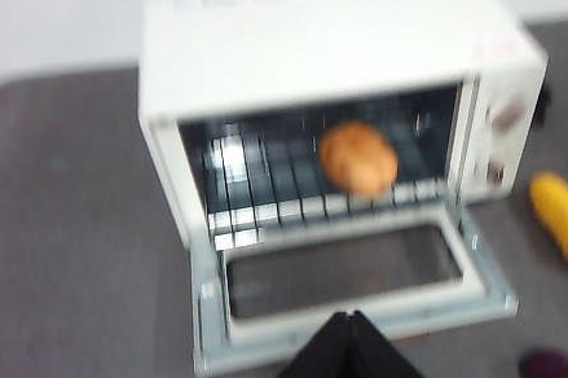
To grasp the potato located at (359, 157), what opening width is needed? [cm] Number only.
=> 8.5
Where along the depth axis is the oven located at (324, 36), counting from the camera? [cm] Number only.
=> 55.1
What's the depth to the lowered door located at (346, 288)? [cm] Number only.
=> 61.0
